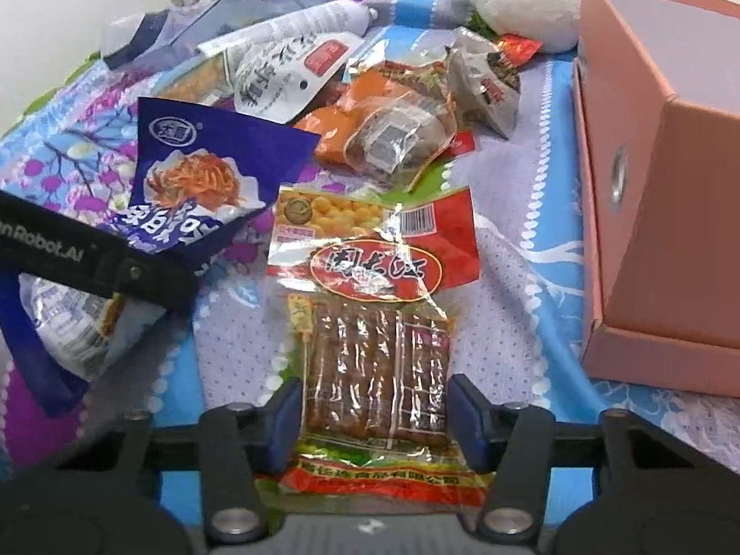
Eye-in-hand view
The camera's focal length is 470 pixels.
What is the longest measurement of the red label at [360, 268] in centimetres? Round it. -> 5 cm
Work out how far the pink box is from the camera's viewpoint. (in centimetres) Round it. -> 13 cm
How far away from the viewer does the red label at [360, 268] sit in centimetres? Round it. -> 18 cm
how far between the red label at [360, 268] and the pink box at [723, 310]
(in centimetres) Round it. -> 14 cm
